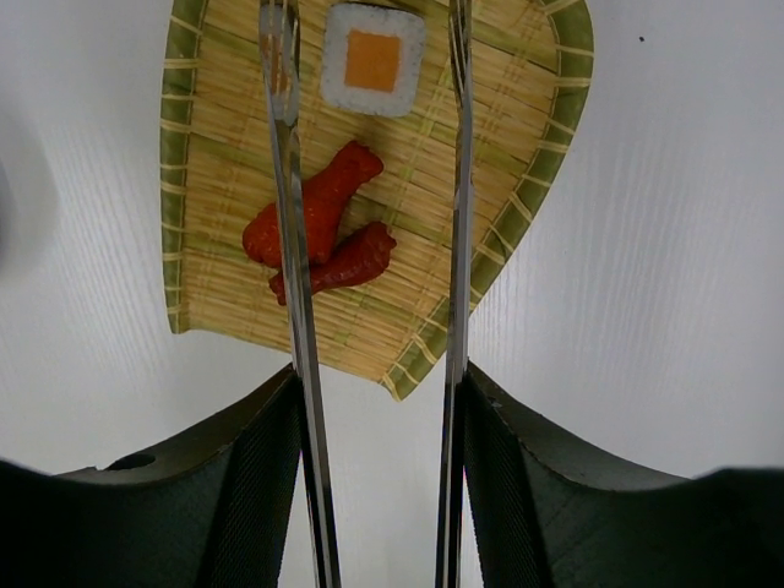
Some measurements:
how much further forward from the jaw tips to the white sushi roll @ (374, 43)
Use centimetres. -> 12.0
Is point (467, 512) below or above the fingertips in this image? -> Below.
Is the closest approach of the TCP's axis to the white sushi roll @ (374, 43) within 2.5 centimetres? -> No.
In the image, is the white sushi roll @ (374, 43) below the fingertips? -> No.
